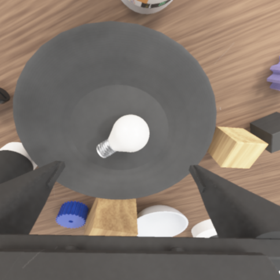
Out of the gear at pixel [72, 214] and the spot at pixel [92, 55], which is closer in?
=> spot at pixel [92, 55]
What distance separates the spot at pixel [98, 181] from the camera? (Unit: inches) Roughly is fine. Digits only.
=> 7
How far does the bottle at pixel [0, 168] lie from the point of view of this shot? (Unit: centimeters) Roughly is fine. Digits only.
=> 12
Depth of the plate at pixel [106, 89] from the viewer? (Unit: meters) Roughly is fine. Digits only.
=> 0.12
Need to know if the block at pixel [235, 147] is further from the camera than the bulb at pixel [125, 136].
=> Yes
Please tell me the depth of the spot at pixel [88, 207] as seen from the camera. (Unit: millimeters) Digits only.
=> 235
